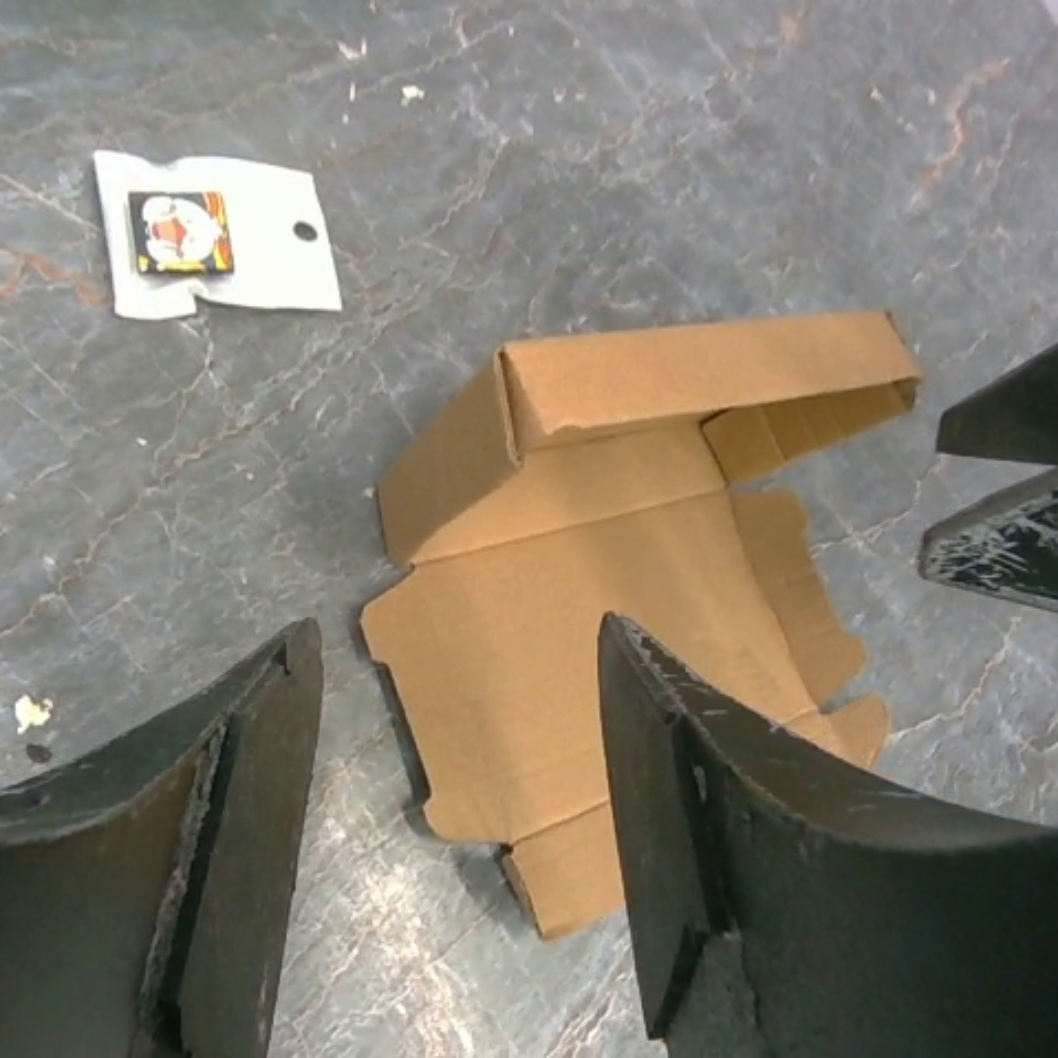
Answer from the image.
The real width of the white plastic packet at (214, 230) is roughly 2.5in.
